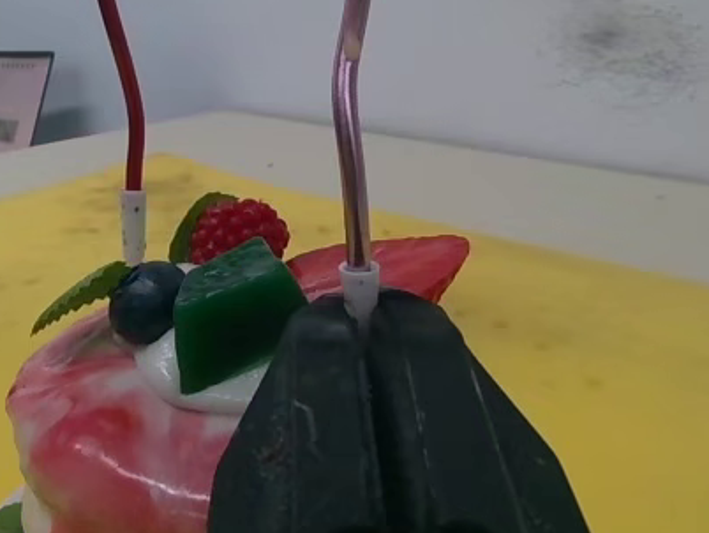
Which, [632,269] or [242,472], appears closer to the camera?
[242,472]

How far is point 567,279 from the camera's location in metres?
0.342

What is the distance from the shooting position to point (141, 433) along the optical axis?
101mm

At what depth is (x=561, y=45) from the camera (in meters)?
0.599

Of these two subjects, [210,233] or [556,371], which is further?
[556,371]

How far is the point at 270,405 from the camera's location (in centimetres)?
7.0

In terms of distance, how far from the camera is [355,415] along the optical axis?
0.067 metres

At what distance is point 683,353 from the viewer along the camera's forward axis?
27.9 centimetres

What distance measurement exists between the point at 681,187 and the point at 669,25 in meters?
0.128

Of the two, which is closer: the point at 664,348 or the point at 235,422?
the point at 235,422

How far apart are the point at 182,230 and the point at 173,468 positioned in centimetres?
5.1

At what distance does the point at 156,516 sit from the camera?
9.6 cm

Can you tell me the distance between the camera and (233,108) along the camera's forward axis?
0.858m

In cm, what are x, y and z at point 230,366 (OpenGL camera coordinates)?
(-1.9, -1.5, -10.6)

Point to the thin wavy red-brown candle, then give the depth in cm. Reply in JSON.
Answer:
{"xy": [350, 48], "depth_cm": 9.0}

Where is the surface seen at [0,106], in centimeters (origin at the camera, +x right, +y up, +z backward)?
(-59.5, 26.8, -109.6)

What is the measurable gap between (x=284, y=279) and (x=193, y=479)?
32 mm

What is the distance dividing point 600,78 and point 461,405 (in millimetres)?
579
